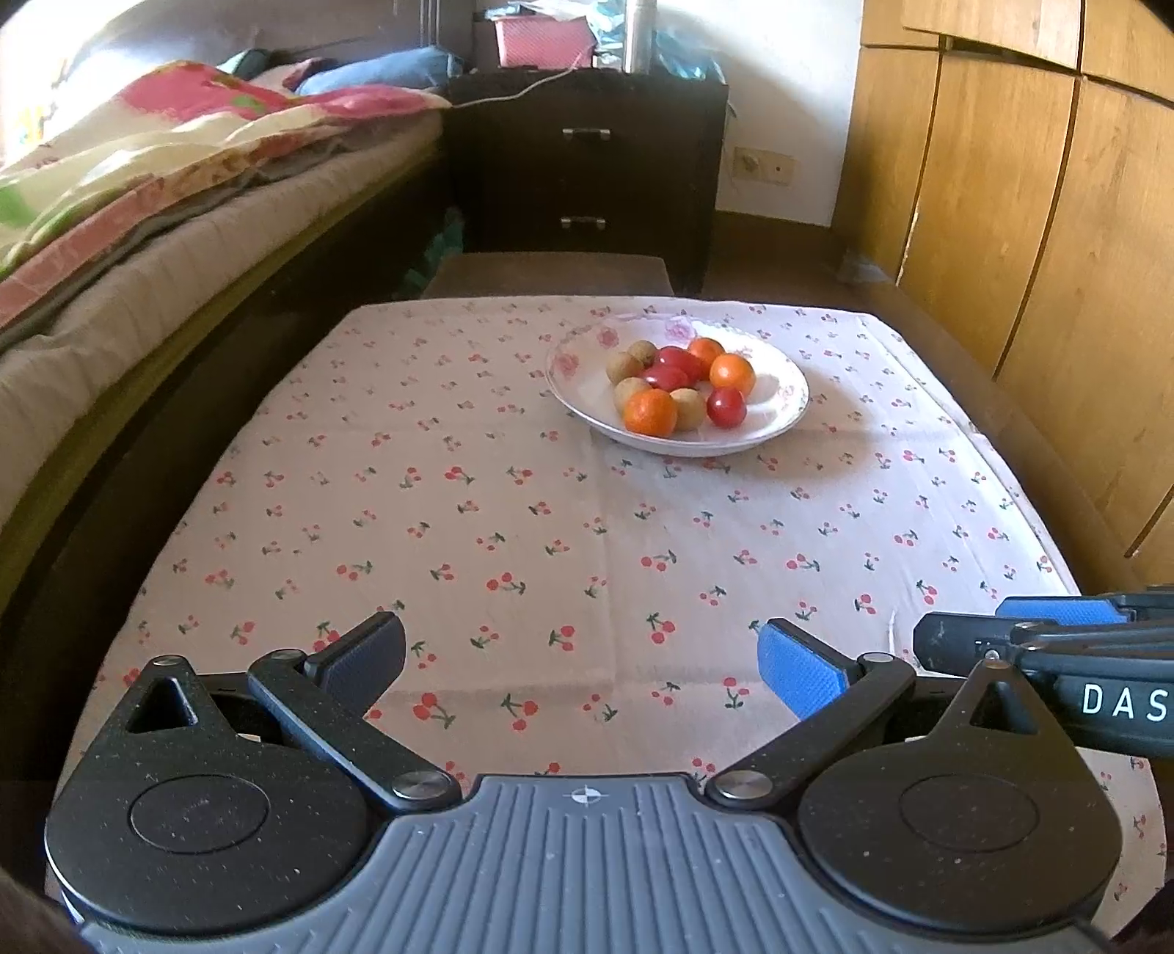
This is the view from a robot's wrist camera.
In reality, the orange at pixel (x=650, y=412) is 3.2 centimetres wide.
